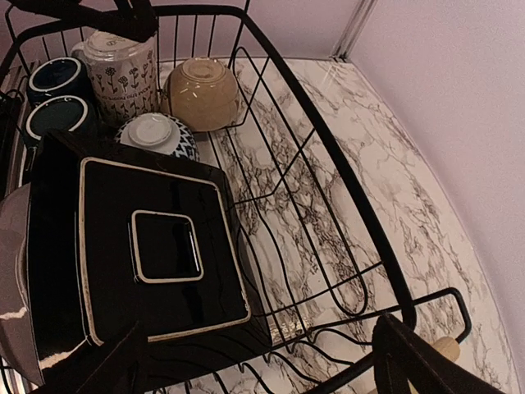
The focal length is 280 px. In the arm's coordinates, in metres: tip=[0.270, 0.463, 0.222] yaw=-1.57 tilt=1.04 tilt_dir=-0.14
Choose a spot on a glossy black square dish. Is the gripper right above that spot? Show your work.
Glossy black square dish: pixel (134, 227)
Where the gripper would land: (217, 347)
Offset right in the picture ≈ -0.073 m
Offset up in the picture ≈ 0.081 m
Picture right, in the arm's axes = (cos(yaw), sin(yaw)) = (cos(-1.57), sin(-1.57)) = (0.001, -1.000)
Picture up, in the arm's axes = (-sin(yaw), cos(yaw)) = (1.000, 0.001)
Move = offset right × picture right + offset up × picture up = -0.073 × (0.001, -1.000) + 0.081 × (1.000, 0.001) = (0.081, 0.073) m
Target = tip + move = (0.270, 0.463) + (0.081, 0.073) = (0.351, 0.536) m
Distance to move = √(0.081² + 0.073²) = 0.109 m
Lined up (within 0.02 m)? 0.109 ≥ 0.02, so no
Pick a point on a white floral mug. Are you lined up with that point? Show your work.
White floral mug: pixel (120, 65)
Where the gripper would land: (217, 347)
Offset right in the picture ≈ -0.133 m
Offset up in the picture ≈ 0.255 m
Picture right, in the arm's axes = (cos(yaw), sin(yaw)) = (cos(-1.57), sin(-1.57)) = (0.001, -1.000)
Picture up, in the arm's axes = (-sin(yaw), cos(yaw)) = (1.000, 0.001)
Move = offset right × picture right + offset up × picture up = -0.133 × (0.001, -1.000) + 0.255 × (1.000, 0.001) = (0.255, 0.133) m
Target = tip + move = (0.270, 0.463) + (0.255, 0.133) = (0.525, 0.596) m
Distance to move = √(0.255² + 0.133²) = 0.288 m
Lined up (within 0.02 m)? 0.288 ≥ 0.02, so no
